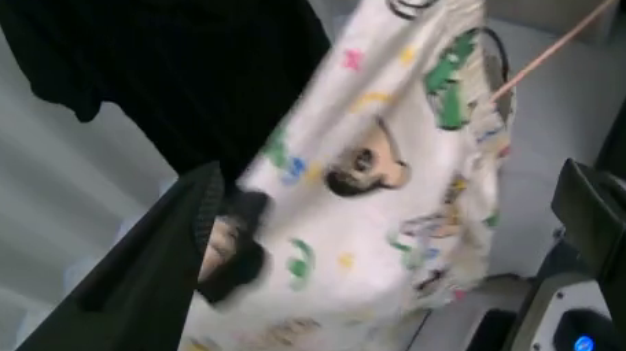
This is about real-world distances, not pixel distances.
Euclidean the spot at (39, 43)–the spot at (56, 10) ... 0.049 m
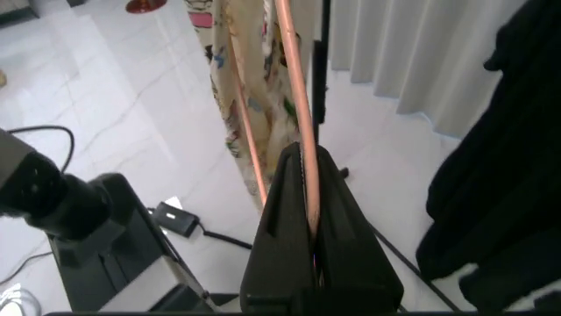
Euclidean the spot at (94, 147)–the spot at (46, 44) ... 1.698 m
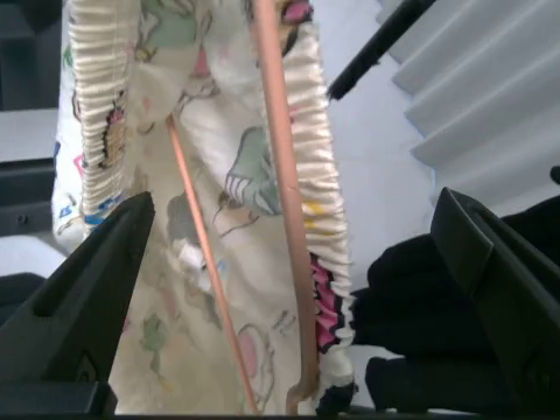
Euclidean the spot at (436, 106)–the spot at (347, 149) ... 0.433 m
